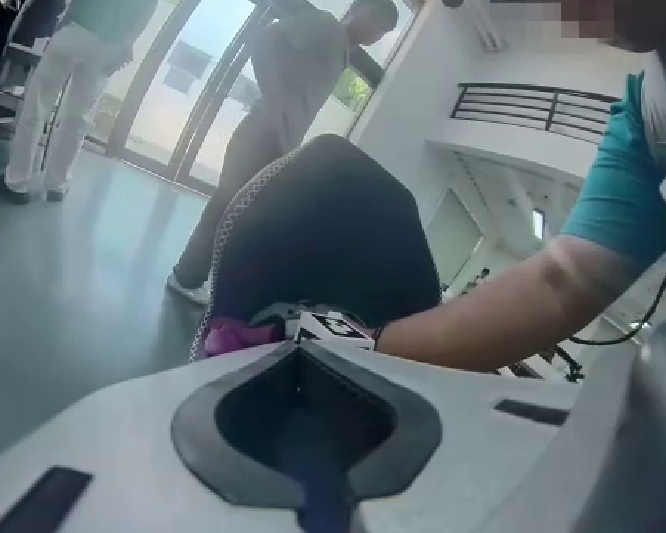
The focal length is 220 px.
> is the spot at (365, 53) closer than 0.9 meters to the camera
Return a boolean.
false
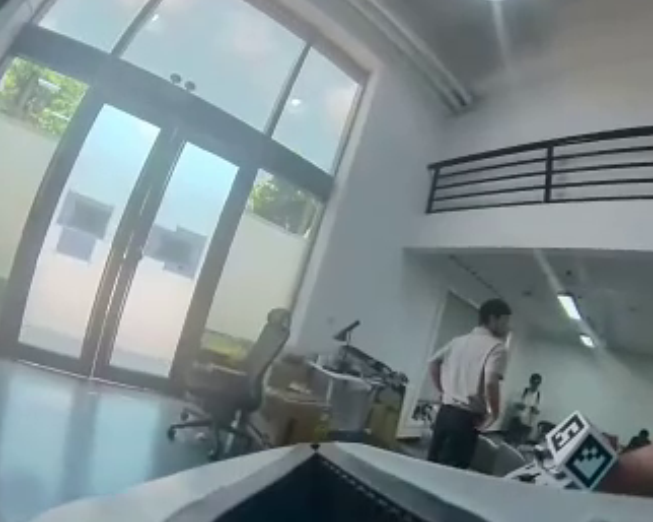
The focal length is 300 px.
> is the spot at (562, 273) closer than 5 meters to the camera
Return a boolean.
true
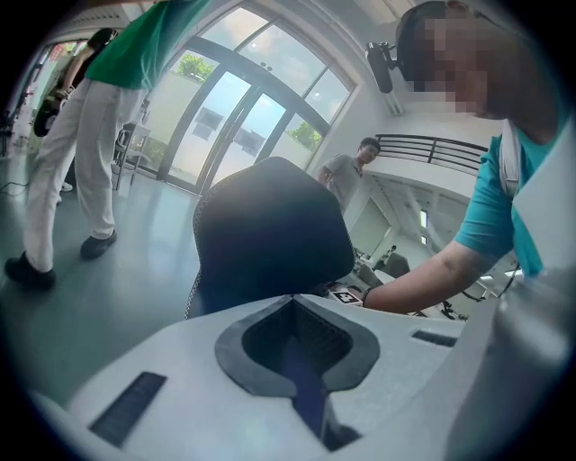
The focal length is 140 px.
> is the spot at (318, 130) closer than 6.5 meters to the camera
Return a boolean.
true
